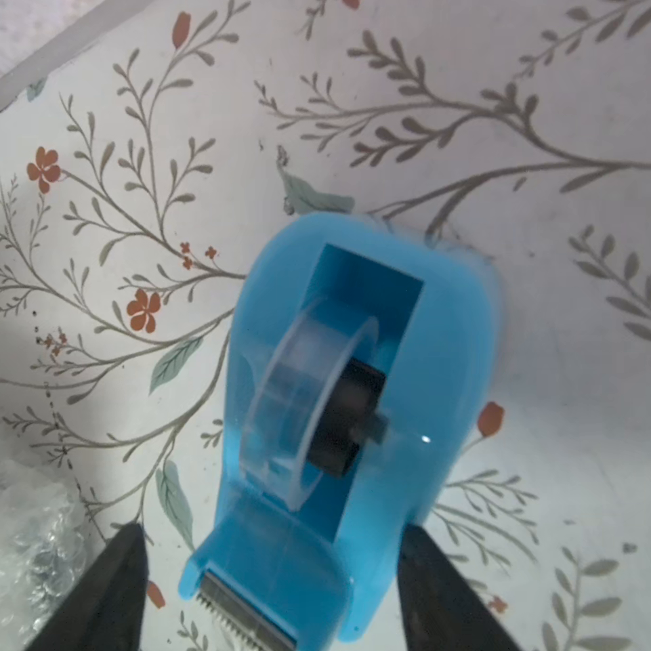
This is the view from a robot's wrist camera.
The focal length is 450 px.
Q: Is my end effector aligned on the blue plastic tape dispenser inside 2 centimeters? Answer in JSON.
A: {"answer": false}
